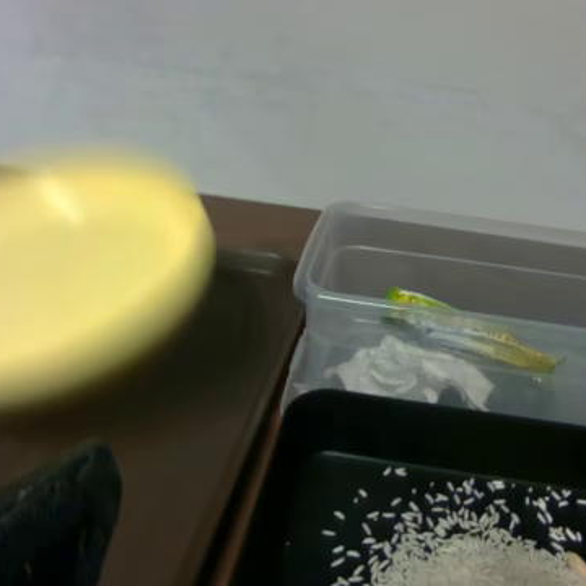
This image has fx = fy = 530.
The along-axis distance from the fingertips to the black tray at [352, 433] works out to 17.1 centimetres.
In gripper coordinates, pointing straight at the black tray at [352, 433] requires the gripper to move down.
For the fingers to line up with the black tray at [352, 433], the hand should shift 1.0 centimetres left.
